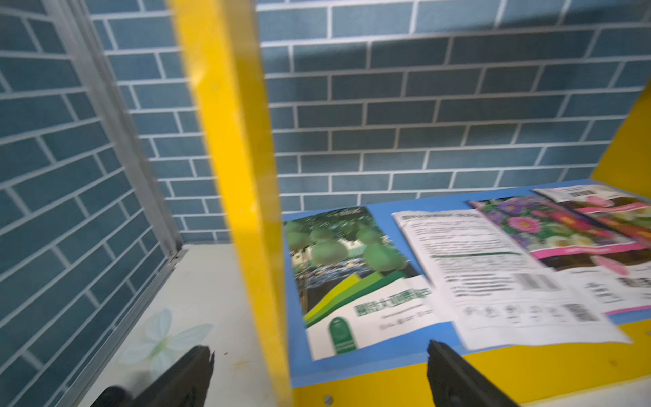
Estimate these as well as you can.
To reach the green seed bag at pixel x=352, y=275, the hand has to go right.
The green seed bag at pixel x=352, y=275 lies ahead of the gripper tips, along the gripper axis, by 10 centimetres.
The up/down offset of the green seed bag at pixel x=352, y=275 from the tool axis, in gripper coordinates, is 5 centimetres down.
